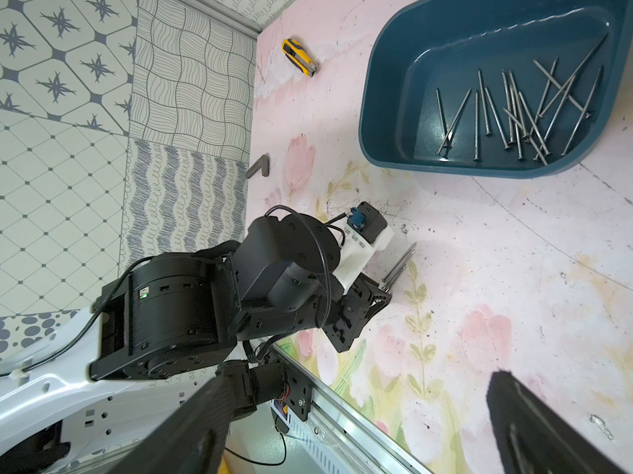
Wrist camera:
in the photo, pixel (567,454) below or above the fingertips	below
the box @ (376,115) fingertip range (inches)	13.0
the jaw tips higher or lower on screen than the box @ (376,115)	lower
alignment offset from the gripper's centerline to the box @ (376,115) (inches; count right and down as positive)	[0.9, -1.9]
